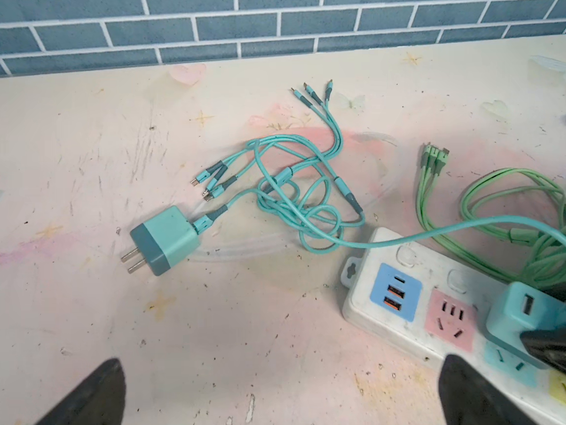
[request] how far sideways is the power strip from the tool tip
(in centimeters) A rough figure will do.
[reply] right 11 cm
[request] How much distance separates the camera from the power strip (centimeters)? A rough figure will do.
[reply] about 24 cm
